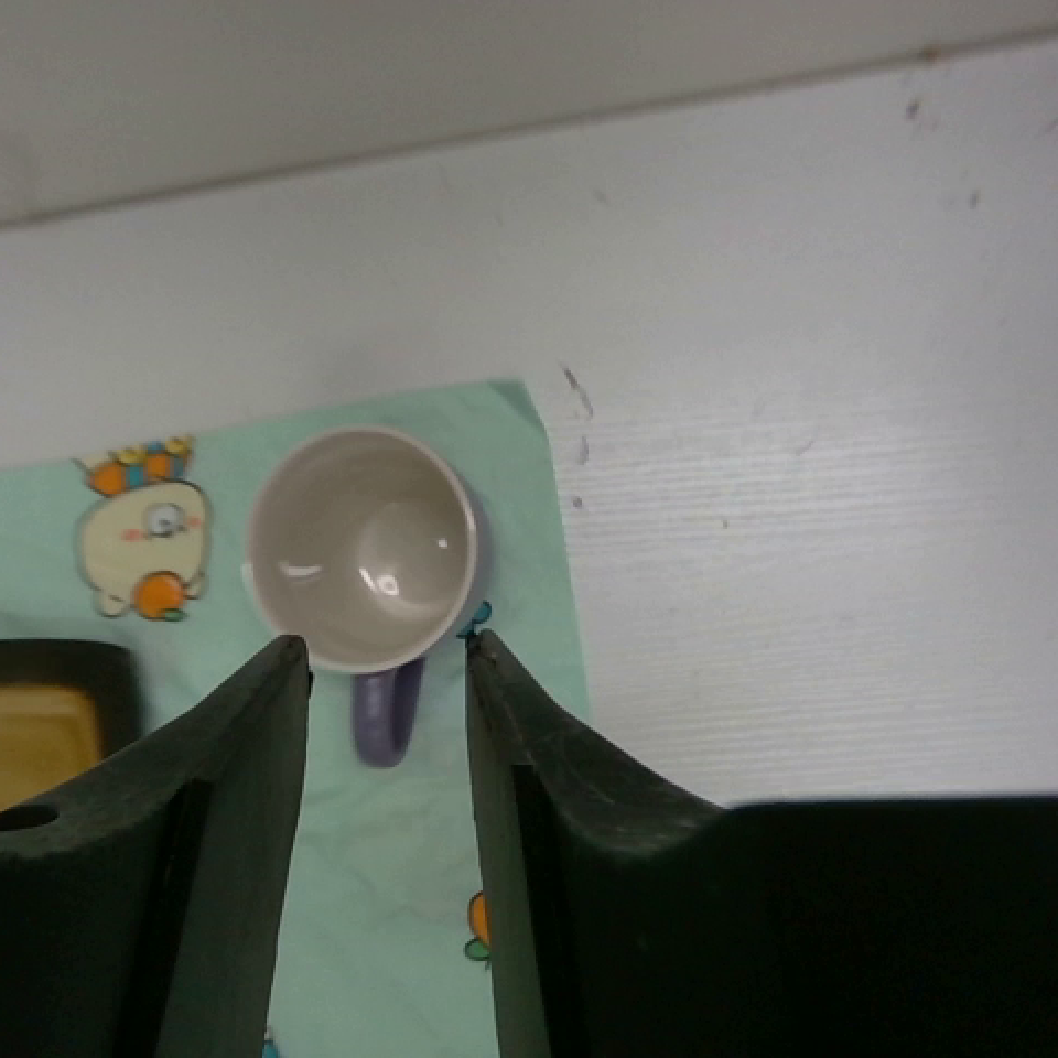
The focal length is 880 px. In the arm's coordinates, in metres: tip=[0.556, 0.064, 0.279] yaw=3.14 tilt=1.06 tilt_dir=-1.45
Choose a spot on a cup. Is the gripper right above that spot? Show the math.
Cup: pixel (364, 534)
Where the gripper would land: (530, 669)
Offset right in the picture ~ -0.055 m
Offset up in the picture ~ 0.052 m
Picture right, in the arm's axes = (cos(yaw), sin(yaw)) = (cos(3.14), sin(3.14)) = (-1.000, 0.002)
Picture up, in the arm's axes = (-sin(yaw), cos(yaw)) = (-0.002, -1.000)
Move = offset right * picture right + offset up * picture up = -0.055 * (-1.000, 0.002) + 0.052 * (-0.002, -1.000) = (0.055, -0.052) m
New position = tip + move = (0.556, 0.064) + (0.055, -0.052) = (0.611, 0.012) m
Length of the move = sqrt(0.055**2 + (-0.052)**2) = 0.076 m
Lined up (within 0.02 m)? 0.076 >= 0.02, so no
